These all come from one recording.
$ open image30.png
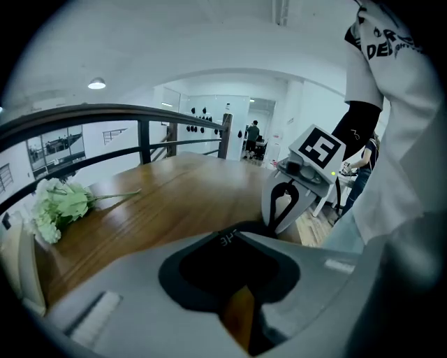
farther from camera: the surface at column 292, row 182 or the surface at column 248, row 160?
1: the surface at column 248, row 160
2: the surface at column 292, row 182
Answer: 1
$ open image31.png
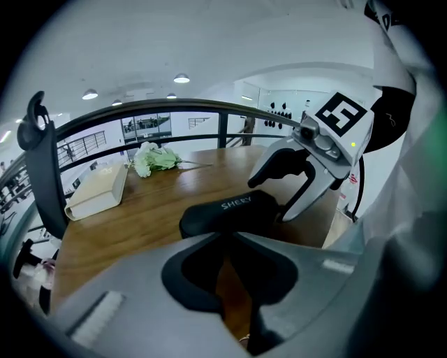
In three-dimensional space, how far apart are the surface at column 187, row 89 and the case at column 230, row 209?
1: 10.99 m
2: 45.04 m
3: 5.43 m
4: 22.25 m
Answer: 3
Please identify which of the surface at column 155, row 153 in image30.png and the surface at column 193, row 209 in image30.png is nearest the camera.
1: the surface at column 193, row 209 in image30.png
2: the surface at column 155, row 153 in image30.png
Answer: 1
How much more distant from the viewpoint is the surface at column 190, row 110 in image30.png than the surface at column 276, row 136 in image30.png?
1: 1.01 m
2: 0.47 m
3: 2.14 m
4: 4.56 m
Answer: 1
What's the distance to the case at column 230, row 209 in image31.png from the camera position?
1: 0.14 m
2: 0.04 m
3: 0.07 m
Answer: 1
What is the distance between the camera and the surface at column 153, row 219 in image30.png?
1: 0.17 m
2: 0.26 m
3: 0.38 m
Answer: 1
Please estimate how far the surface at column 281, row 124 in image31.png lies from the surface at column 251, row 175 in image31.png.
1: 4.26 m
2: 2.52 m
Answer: 1
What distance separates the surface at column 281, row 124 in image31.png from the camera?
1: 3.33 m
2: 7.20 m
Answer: 1
